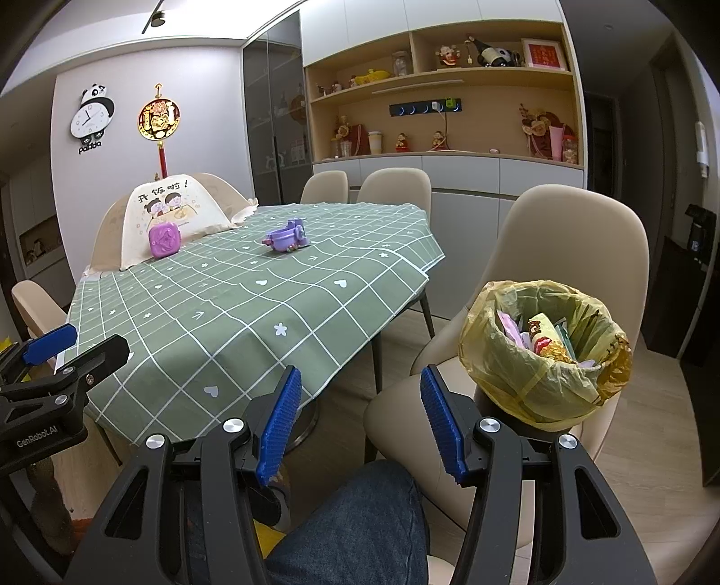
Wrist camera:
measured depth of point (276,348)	0.27 m.
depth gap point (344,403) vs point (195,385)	0.94 m.
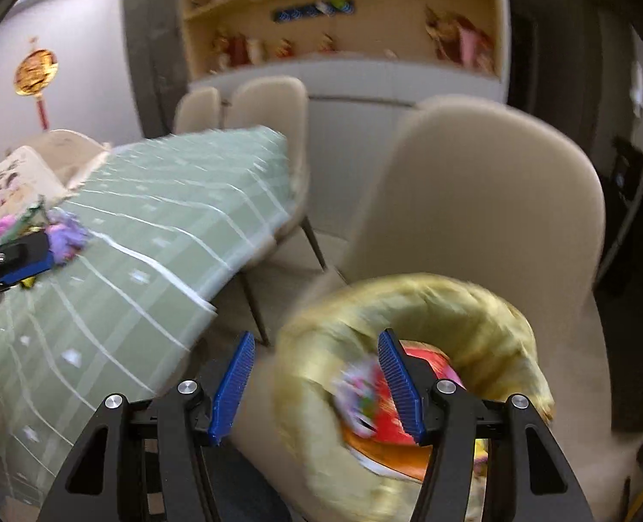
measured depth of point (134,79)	1.39 m.
